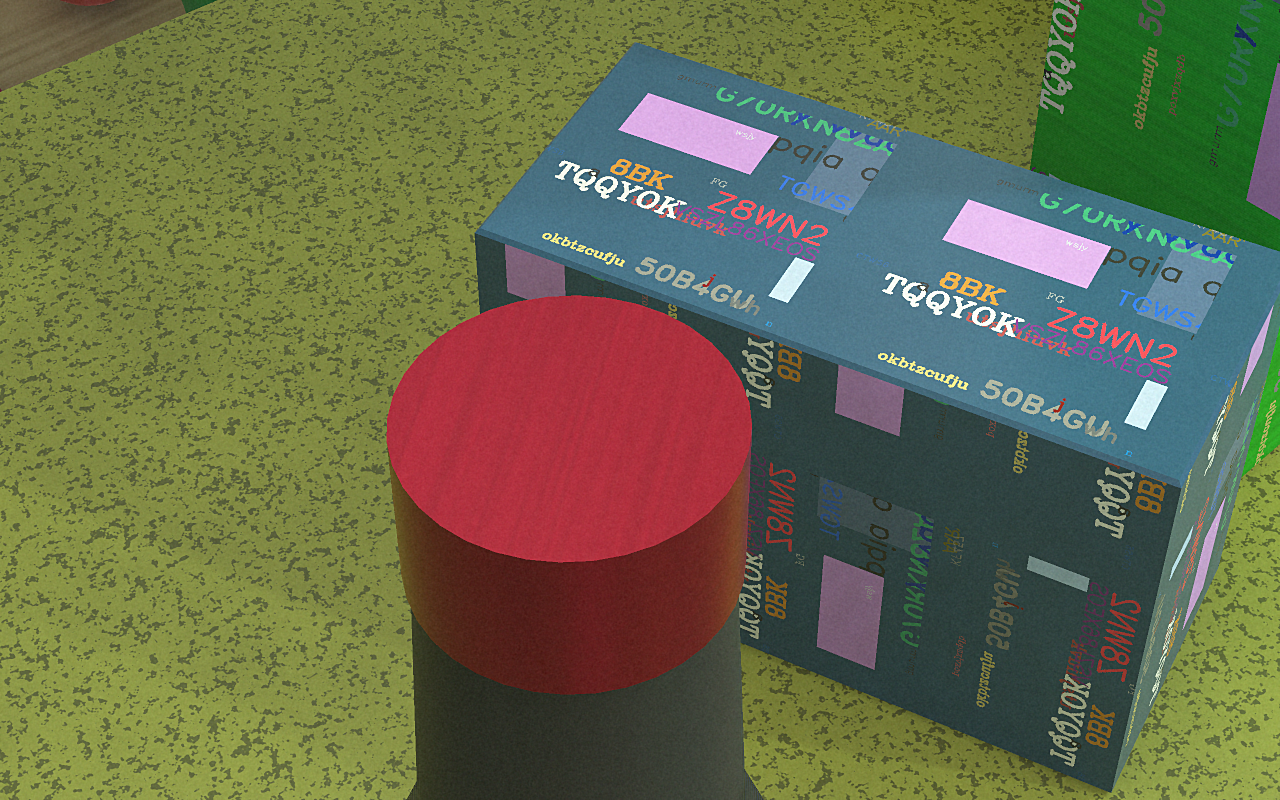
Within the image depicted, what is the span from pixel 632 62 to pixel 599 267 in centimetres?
5.6

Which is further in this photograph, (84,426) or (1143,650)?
(84,426)

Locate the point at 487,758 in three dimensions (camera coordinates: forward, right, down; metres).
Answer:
(0.219, -0.013, 0.031)

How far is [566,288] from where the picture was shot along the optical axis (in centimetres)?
43.7

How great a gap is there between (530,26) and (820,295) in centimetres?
21.0

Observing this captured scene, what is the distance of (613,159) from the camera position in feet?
1.481

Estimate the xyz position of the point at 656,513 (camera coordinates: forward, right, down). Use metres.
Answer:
(0.199, 0.001, 0.009)

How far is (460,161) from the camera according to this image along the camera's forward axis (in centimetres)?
58.1

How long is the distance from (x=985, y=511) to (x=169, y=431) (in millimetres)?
185

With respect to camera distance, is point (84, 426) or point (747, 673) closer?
point (747, 673)

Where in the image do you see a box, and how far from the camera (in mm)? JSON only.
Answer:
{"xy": [926, 391], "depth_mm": 412}

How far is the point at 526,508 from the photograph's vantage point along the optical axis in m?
0.200

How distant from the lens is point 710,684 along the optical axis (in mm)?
218

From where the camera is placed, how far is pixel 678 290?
428 millimetres

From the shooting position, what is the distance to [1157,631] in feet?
1.431

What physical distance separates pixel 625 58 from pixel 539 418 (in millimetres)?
273

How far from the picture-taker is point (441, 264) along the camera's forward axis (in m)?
0.557

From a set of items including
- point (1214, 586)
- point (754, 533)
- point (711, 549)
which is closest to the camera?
point (711, 549)
